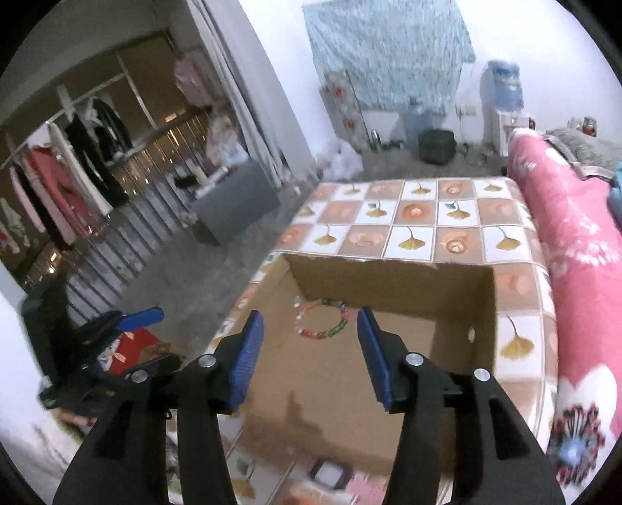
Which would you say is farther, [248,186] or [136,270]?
[136,270]

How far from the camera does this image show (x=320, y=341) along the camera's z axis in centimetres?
35.7

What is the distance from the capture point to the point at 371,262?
29.3cm

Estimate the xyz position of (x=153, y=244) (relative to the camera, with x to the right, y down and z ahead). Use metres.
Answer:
(-1.665, -0.140, 2.187)

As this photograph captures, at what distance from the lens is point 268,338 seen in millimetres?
346

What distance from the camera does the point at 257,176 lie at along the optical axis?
1593 mm

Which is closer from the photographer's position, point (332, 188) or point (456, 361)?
point (456, 361)

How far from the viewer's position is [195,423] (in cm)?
5.0

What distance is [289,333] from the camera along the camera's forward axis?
387 mm

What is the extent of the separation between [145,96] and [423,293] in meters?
3.04

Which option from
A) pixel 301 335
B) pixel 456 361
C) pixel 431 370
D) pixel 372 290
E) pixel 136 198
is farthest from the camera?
pixel 136 198

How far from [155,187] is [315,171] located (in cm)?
172.0

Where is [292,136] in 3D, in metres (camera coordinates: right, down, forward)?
(-0.123, -0.952, 1.723)

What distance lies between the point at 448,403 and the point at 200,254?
6.323ft

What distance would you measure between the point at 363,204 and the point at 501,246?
0.35 metres

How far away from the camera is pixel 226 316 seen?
1.18 m

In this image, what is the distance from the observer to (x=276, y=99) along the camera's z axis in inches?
58.54
